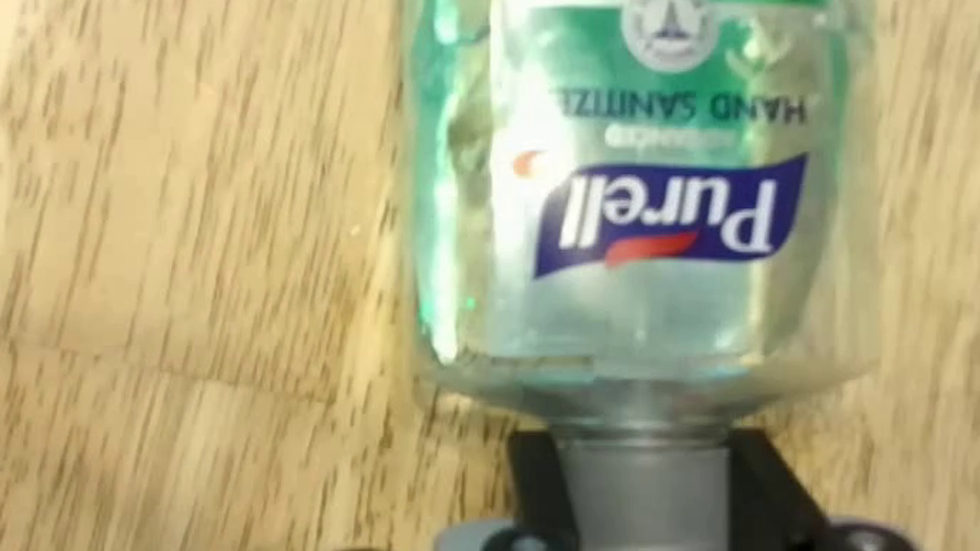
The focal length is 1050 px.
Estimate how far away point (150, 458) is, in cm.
17.4
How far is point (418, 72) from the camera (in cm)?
15.4
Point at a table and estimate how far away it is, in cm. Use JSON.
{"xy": [146, 211], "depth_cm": 17.4}
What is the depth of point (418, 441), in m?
0.179
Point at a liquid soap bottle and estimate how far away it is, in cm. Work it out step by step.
Position in the image: (652, 140)
Opposite edges: (410, 257), (872, 252)
Size in pixels = sqrt((872 - 410)^2 + (257 - 252)^2) = 462 px
True size: about 6.7 cm
Distance = focal length * true size / size in pixels = 1050 * 6.7 / 462 = 15.2 cm
